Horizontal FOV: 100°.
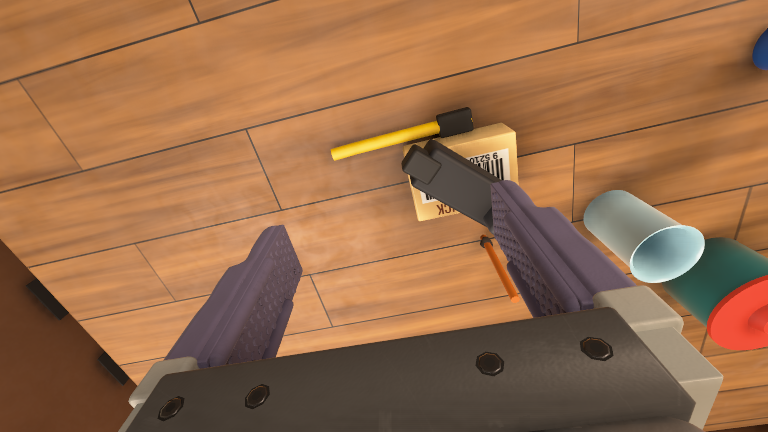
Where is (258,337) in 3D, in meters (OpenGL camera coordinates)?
(-0.043, -0.042, -0.113)

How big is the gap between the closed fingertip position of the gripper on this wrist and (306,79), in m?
0.30

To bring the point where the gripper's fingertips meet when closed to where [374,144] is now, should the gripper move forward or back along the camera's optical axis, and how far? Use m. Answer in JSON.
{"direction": "forward", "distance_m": 0.258}

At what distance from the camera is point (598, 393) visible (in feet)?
0.16

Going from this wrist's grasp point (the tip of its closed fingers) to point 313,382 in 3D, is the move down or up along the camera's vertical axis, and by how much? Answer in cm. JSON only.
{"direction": "down", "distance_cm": 2.5}

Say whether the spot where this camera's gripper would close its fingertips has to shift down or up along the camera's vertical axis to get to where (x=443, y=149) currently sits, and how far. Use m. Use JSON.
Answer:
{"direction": "up", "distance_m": 0.077}

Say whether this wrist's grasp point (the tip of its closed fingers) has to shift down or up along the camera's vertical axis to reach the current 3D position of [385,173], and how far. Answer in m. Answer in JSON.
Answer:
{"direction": "up", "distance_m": 0.065}

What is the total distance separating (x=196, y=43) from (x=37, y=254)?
437mm

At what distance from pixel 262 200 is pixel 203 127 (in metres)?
0.12

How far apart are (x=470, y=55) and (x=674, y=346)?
381 millimetres

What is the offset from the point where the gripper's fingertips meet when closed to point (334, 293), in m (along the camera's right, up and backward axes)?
(-0.086, -0.123, -0.389)

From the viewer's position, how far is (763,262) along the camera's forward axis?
0.43m

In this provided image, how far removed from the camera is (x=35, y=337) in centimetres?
88.1

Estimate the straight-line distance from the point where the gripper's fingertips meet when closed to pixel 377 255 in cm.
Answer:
35.8

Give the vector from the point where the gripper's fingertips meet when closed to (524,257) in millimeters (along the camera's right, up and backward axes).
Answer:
(46, -8, 41)

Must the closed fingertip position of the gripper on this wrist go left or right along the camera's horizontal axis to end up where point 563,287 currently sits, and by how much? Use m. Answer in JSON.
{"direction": "right", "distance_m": 0.042}

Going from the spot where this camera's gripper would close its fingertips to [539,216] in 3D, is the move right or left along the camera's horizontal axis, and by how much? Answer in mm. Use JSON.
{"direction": "right", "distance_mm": 50}

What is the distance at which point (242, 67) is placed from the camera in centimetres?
38.2

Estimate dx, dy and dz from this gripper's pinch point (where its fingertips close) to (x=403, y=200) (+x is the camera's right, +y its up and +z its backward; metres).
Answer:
(0.025, 0.029, -0.309)

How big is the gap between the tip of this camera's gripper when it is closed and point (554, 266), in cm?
7.9
